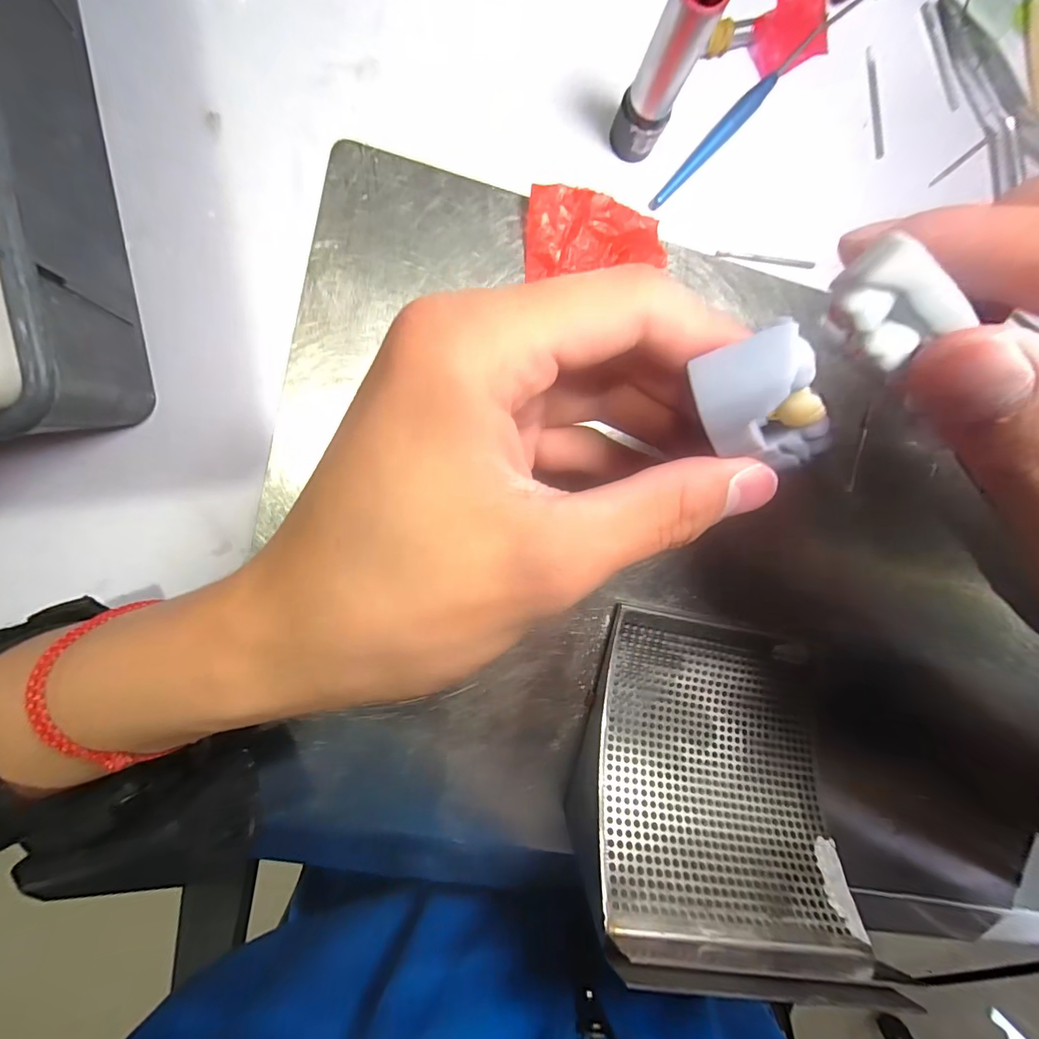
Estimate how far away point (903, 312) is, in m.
0.091
